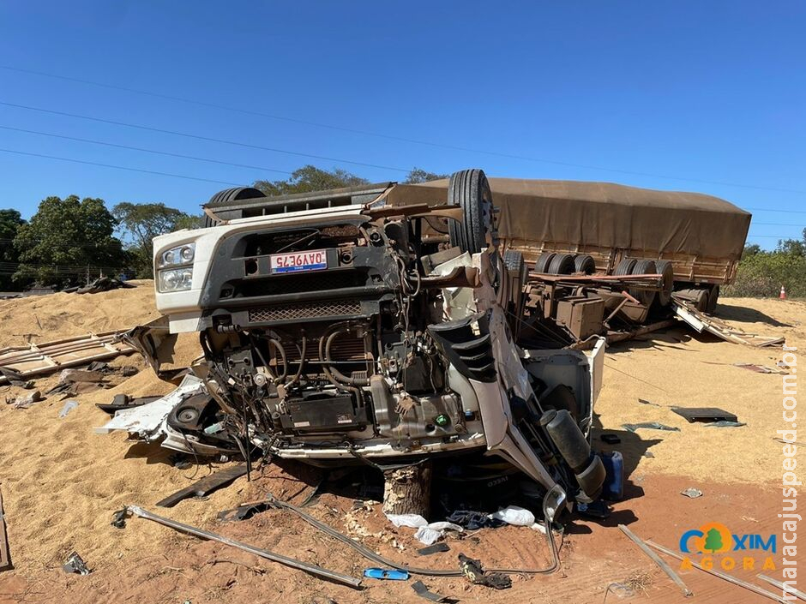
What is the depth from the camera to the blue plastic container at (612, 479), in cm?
407.4
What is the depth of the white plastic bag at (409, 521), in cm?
355.3
